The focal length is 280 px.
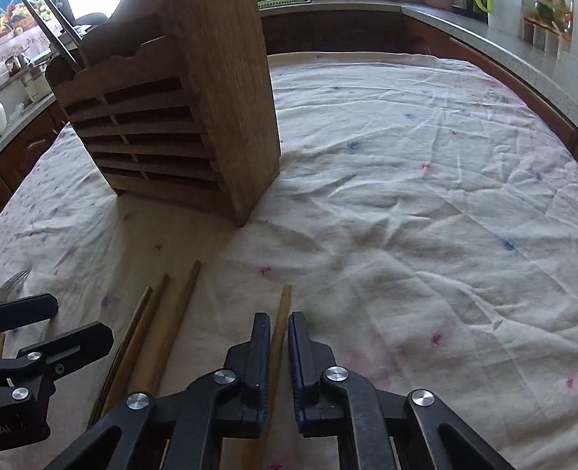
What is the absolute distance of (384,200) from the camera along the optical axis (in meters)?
0.168

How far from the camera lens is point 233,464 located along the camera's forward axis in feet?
0.283

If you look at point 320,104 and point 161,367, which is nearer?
point 161,367

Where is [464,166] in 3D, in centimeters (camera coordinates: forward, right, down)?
(18.0, 13.3, -5.3)

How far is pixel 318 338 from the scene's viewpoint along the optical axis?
120mm

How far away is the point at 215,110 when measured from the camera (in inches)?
4.70

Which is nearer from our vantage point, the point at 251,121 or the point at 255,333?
the point at 255,333

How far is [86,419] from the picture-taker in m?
0.097

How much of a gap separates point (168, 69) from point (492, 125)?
28.7cm

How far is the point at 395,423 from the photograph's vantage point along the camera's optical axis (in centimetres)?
5.8

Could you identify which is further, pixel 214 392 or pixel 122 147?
pixel 122 147

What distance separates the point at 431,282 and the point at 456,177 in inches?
3.68

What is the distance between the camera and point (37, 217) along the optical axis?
0.227 m

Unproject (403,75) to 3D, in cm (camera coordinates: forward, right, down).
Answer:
(30.4, 15.1, -20.9)

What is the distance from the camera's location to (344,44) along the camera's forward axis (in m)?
0.913

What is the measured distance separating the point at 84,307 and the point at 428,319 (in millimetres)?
200

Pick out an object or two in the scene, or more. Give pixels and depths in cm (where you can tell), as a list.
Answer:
- single wooden chopstick [281,314]
- table [407,171]: 18.3 cm
- white floral cloth [430,218]: 15.4 cm

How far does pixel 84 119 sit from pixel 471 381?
0.275m
